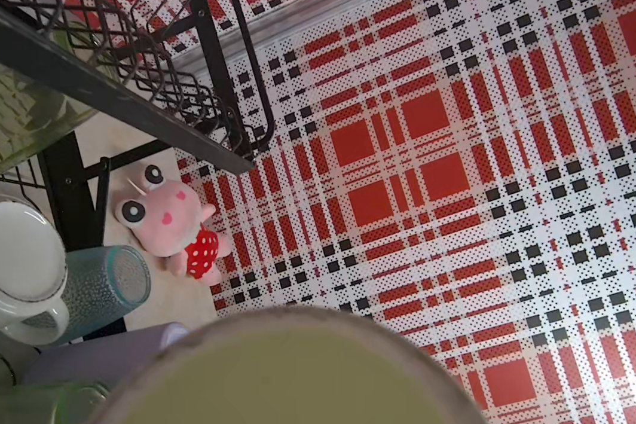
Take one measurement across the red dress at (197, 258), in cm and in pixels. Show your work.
Actual size ≈ 7.7 cm
Edges: (187, 273), (215, 233)
Size in the image = √((215 − 187)² + (273 − 233)²) = 49 px
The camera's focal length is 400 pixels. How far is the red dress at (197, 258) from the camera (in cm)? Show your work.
Depth = focal length × actual size / size in the image = 400 × 7.7 / 49 = 62.9 cm
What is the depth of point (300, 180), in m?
0.791
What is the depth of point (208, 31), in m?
0.377
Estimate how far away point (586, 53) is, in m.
0.684
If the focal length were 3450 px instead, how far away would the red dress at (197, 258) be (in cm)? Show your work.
Depth = focal length × actual size / size in the image = 3450 × 7.7 / 49 = 542.1 cm
